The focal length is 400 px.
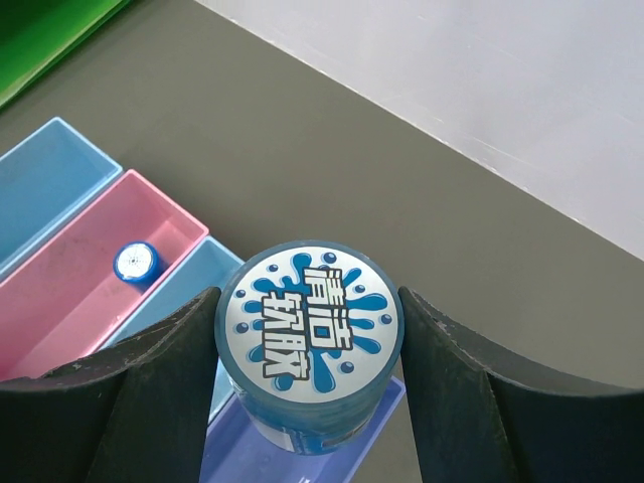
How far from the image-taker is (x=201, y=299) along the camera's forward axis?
0.420 feet

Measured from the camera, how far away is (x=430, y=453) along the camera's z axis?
106mm

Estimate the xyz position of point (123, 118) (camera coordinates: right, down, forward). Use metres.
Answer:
(-0.184, -0.117, 0.362)

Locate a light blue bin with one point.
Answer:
(196, 272)

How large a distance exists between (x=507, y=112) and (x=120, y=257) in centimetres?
28.9

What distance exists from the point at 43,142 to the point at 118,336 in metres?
0.16

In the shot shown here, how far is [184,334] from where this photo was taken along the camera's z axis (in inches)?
3.97

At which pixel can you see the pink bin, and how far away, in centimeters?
[70,301], 28.4 centimeters

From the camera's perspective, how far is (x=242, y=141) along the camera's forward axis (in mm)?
357

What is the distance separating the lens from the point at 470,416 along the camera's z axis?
0.08 m

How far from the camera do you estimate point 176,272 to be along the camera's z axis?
23.7 cm

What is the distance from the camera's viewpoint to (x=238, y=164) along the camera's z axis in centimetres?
34.7

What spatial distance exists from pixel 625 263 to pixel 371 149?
0.23 meters

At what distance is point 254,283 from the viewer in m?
0.14

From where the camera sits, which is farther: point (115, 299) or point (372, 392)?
point (115, 299)

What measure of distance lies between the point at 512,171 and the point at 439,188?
0.06 m

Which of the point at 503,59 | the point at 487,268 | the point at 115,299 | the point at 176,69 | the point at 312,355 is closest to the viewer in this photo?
the point at 312,355

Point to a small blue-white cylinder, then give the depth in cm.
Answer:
(136, 262), 24.2 cm

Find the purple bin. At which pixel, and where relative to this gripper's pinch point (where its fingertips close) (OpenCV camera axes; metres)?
(229, 458), offset (-0.057, 0.121, 0.110)

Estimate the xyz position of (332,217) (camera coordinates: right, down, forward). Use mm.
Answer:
(9, -22, 330)

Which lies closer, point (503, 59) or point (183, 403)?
point (183, 403)
